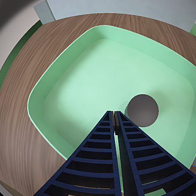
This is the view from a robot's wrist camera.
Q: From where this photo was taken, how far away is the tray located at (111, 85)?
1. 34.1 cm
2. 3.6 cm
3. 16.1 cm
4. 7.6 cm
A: 3
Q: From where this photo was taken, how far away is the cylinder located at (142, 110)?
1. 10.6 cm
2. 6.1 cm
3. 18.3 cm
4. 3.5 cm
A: 1
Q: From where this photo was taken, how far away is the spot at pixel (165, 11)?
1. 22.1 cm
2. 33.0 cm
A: 1
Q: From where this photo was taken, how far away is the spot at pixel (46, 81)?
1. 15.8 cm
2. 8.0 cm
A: 1
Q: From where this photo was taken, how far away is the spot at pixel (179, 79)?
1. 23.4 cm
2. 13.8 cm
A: 2
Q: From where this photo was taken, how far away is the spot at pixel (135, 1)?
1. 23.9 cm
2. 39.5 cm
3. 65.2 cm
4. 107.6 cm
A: 1
